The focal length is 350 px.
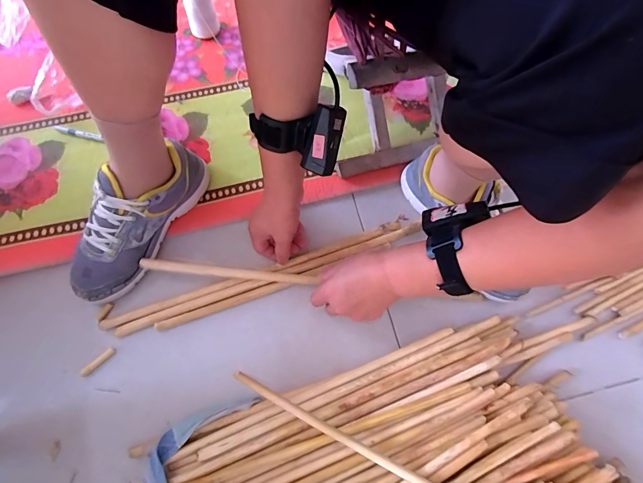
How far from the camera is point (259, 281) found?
49.3 cm

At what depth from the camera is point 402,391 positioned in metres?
0.418

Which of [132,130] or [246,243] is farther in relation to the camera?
[246,243]

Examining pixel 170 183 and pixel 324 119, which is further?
pixel 170 183

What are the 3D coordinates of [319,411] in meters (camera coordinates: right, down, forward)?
(-0.002, 0.202, 0.411)

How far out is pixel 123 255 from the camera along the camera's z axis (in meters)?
0.458

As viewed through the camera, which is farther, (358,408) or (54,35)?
(358,408)

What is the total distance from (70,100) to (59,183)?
14.9cm

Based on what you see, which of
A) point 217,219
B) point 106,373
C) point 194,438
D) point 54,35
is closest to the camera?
point 54,35

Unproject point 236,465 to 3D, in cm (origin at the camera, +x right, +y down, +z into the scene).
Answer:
(-9.5, 25.2, 38.9)

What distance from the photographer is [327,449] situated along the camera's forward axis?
39.4 cm

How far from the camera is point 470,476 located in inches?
14.43

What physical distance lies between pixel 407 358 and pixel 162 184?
1.298 feet

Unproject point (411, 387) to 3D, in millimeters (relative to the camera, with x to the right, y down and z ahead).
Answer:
(109, 176, 419)

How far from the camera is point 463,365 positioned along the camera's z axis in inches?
16.87

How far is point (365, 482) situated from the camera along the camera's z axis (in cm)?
37.3

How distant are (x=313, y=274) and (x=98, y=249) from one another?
0.948ft

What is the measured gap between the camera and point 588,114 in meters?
0.153

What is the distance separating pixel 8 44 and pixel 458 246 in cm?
85.3

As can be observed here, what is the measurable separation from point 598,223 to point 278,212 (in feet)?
1.016

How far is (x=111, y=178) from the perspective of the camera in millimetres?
420

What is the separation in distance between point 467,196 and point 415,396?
0.259 meters

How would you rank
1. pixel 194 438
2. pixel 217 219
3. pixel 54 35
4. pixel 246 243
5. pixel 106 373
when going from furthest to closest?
pixel 246 243
pixel 217 219
pixel 106 373
pixel 194 438
pixel 54 35
